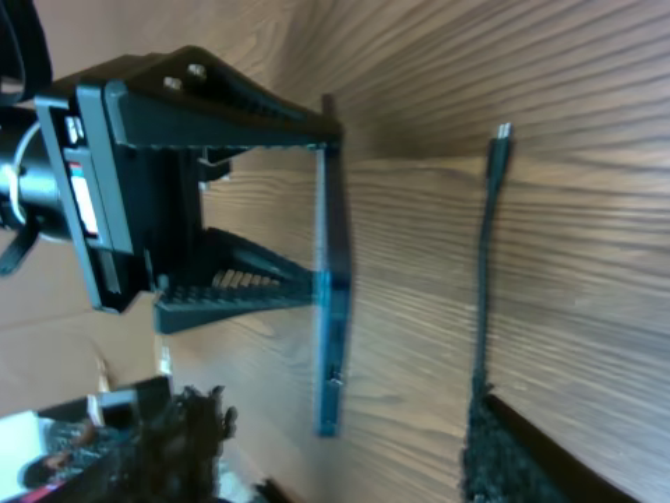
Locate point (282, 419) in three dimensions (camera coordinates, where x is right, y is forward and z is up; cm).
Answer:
(-5.6, 49.1, -18.2)

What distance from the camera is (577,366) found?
213mm

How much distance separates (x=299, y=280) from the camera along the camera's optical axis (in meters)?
0.218

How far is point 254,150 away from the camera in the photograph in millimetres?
446

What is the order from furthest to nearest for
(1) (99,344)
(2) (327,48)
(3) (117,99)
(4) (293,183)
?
(1) (99,344)
(4) (293,183)
(2) (327,48)
(3) (117,99)

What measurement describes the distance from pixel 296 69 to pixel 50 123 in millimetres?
240

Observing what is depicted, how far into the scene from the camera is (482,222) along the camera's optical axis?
0.243 m

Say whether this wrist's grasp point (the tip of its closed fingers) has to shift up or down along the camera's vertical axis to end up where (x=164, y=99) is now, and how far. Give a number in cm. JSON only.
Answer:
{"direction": "up", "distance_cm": 8.6}

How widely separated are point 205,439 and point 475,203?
7.79 inches

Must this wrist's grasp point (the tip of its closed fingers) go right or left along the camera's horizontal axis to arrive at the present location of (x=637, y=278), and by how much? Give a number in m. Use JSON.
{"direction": "right", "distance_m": 0.124}

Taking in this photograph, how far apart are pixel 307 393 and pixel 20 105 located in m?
0.330

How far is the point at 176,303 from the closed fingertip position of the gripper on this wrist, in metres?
0.128

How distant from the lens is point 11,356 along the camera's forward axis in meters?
0.746

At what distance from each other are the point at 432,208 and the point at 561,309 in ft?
0.306

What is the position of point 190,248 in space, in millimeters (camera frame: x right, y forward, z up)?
(-73, 231, 2)

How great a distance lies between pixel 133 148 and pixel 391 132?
0.166 metres

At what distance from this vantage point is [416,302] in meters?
0.294

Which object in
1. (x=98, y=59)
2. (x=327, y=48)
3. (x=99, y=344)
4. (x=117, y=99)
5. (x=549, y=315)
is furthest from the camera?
(x=99, y=344)

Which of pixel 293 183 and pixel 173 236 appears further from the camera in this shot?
pixel 293 183

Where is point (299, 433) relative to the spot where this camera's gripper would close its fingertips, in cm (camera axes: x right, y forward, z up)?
(-3.8, 36.7, -15.1)

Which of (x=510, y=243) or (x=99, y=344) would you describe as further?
(x=99, y=344)

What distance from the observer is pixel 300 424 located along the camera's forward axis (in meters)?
0.455

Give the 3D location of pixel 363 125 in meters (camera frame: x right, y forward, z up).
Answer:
(0.020, 0.309, 0.086)

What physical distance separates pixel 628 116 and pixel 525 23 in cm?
6.6

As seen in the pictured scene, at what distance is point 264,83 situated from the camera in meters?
0.410

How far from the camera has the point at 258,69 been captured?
0.413 meters
